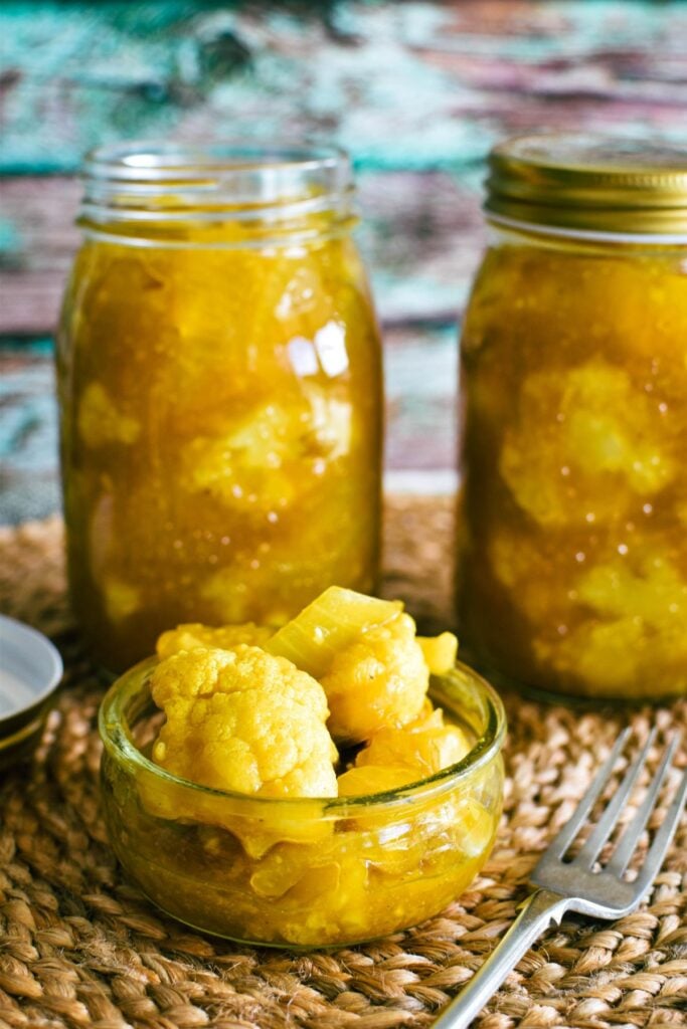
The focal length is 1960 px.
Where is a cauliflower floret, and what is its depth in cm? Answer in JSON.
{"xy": [243, 723], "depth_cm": 48.9}
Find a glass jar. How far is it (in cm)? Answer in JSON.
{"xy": [214, 391], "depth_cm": 59.1}
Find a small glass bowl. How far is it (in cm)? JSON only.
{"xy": [300, 838], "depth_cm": 48.0}
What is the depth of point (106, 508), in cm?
61.4
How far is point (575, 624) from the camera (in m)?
0.615
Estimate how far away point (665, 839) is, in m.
0.545
